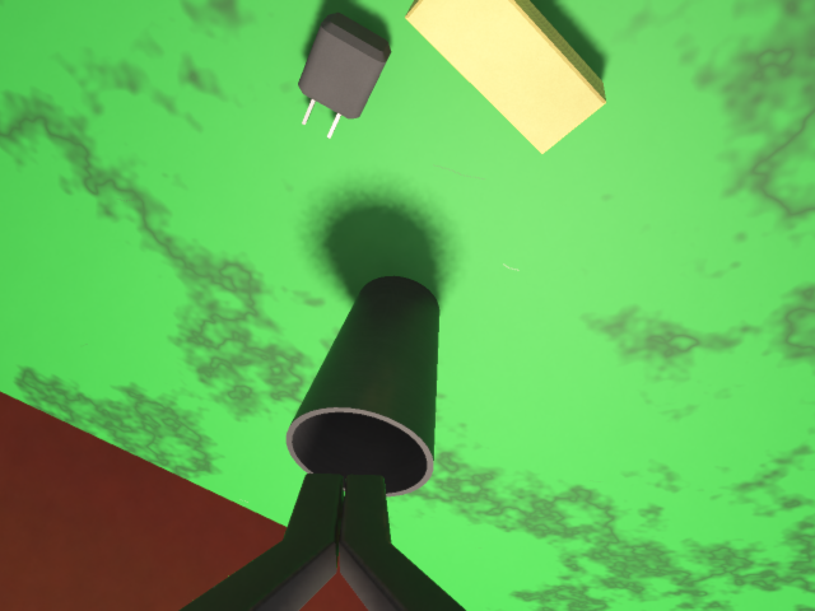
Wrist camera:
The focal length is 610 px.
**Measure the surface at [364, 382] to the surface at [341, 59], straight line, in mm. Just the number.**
139

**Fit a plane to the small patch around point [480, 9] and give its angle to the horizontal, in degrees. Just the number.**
0

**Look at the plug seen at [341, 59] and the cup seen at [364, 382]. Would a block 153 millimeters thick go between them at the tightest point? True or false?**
false

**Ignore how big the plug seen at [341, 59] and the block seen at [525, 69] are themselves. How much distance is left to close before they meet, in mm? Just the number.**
18

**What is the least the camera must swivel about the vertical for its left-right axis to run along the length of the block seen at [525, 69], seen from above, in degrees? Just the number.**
41

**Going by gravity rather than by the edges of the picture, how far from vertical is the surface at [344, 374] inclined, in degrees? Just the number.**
6

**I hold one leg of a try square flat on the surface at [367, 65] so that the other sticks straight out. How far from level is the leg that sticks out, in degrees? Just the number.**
88

